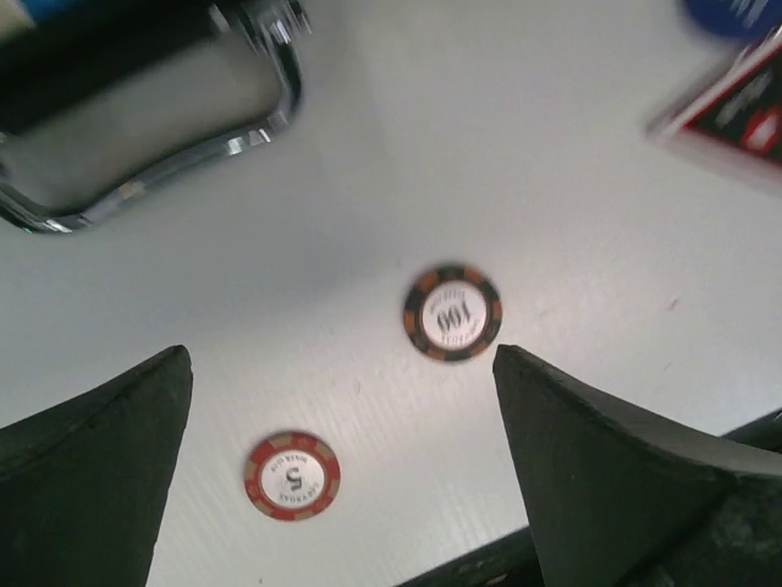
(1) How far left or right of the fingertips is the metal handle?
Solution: Left 10.4 centimetres.
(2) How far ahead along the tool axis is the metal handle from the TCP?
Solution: 5.2 centimetres.
